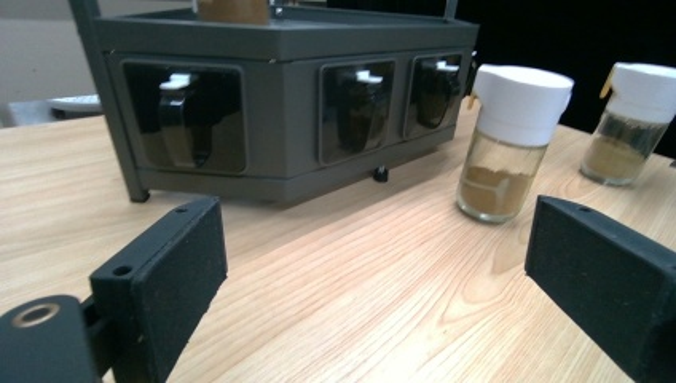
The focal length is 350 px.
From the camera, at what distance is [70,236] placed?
0.841ft

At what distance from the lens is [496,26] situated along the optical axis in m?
1.130

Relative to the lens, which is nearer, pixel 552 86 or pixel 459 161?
pixel 552 86

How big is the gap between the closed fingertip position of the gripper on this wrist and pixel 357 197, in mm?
216

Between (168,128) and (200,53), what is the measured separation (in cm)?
5.8

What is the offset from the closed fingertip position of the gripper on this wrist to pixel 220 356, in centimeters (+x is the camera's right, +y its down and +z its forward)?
(-6.8, 7.4, 5.8)

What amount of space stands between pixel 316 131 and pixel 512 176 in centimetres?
16.4

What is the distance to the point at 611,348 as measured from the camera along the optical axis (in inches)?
2.97

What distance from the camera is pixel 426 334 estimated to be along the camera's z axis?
19.8 cm

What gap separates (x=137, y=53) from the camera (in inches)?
9.79

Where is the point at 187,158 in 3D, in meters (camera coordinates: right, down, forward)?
(-0.113, -0.025, 0.259)

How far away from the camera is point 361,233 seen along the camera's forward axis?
0.905ft

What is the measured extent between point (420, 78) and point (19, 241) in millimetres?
355

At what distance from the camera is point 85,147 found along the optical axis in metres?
0.387

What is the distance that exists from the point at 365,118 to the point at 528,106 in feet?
0.398

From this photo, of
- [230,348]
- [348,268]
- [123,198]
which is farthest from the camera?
[123,198]

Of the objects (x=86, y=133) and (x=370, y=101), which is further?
(x=86, y=133)

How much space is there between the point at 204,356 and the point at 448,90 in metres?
0.303

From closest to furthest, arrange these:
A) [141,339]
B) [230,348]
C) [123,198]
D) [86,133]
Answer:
1. [141,339]
2. [230,348]
3. [123,198]
4. [86,133]

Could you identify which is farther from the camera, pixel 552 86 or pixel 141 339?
pixel 552 86

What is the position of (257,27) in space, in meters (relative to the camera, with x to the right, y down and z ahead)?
(-0.054, -0.111, 0.234)

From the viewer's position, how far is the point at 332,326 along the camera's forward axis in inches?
7.70

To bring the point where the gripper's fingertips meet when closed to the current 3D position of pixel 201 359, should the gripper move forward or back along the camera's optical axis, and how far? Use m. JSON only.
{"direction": "forward", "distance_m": 0.056}

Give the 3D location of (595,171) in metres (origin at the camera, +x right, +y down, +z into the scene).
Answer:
(0.311, -0.025, 0.415)

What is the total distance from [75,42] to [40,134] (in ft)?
3.725

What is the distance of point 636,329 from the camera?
7.0 centimetres

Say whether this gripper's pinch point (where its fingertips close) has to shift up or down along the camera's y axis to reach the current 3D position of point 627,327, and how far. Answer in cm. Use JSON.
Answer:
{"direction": "down", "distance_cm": 2.1}
